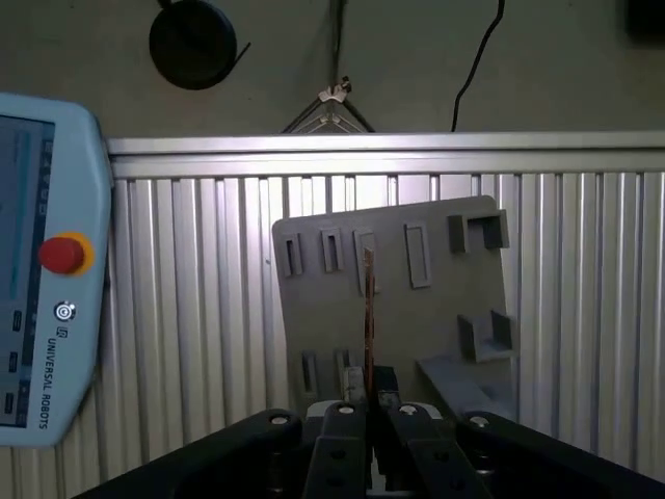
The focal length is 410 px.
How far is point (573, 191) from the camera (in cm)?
38.6
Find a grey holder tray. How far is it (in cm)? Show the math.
Location: (442, 321)
Opposite edges: (285, 328), (504, 305)
Size in the image = √((504 − 285)² + (328 − 305)²) = 220 px
Real size ≈ 20.5 cm
Depth = focal length × real size / size in the image = 410 × 20.5 / 220 = 38.2 cm
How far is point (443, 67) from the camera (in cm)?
115.1
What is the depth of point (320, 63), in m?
1.142
